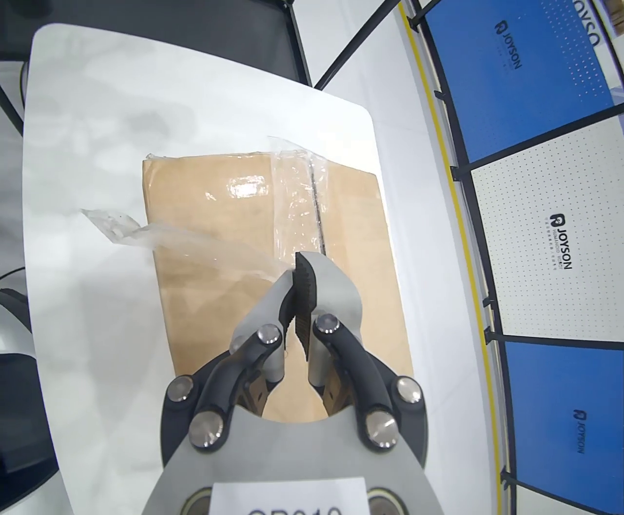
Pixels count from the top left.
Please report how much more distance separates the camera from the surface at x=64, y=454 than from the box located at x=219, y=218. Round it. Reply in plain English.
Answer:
The depth offset of the surface at x=64, y=454 relative to the box located at x=219, y=218 is 0.05 metres.
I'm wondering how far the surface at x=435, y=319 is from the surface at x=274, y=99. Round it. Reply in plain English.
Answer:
Going straight from the surface at x=274, y=99 to the surface at x=435, y=319 covers 1.75 metres.
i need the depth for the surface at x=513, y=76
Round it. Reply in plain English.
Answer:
The image puts the surface at x=513, y=76 at a depth of 1.49 metres.
